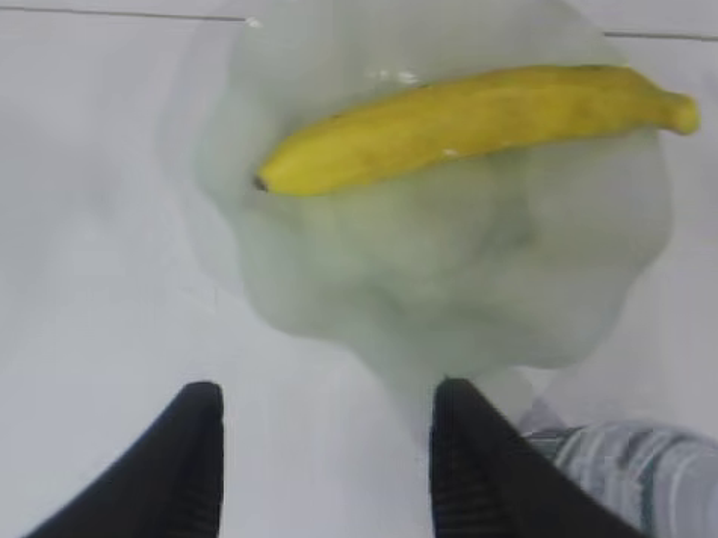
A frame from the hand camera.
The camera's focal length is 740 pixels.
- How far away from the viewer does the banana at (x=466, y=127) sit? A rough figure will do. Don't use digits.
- Thirty-seven centimetres
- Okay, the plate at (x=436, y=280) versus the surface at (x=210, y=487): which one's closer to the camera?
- The surface at (x=210, y=487)
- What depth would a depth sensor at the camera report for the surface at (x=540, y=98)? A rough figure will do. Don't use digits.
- Thirty-six centimetres
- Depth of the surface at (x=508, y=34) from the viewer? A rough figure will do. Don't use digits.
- Thirty-eight centimetres
